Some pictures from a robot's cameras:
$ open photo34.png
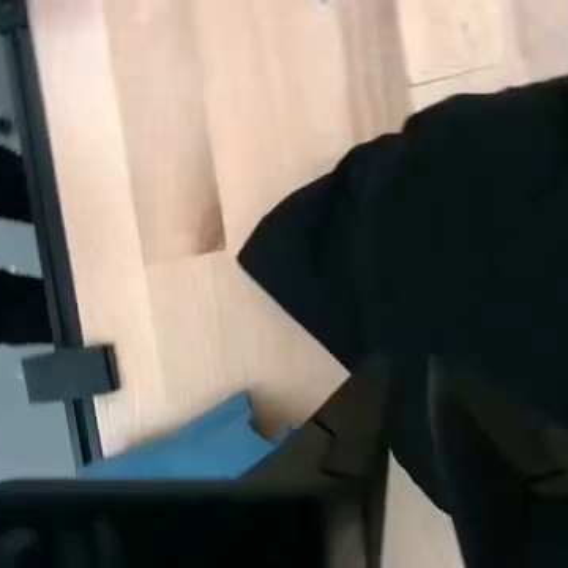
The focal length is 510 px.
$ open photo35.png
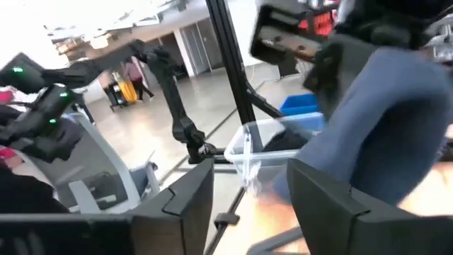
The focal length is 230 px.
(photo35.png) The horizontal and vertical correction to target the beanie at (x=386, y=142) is 7.3cm to the right and 0.7cm up.
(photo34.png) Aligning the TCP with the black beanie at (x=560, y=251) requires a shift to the right.
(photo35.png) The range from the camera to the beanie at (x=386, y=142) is 11.9cm.
